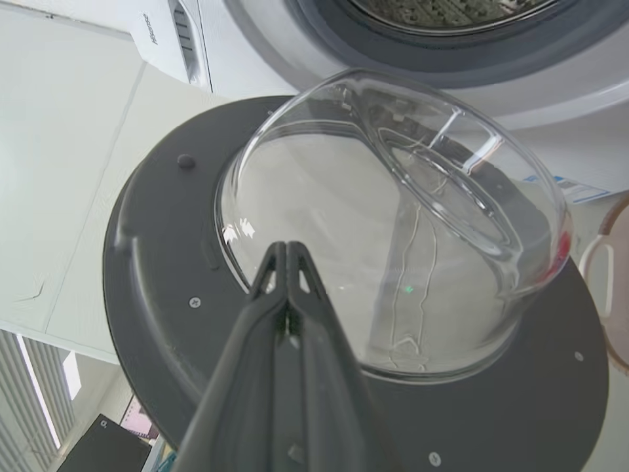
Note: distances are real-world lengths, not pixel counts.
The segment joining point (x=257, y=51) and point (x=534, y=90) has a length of 351 mm.
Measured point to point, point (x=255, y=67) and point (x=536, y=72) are 350 mm apart.
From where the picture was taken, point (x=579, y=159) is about 503 mm away.
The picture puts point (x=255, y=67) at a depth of 450 mm.
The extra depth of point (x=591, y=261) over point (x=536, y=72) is 74 mm.
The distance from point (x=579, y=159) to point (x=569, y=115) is 113 mm.
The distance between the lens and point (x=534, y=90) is 412 mm.
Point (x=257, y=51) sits 424 mm from the camera.
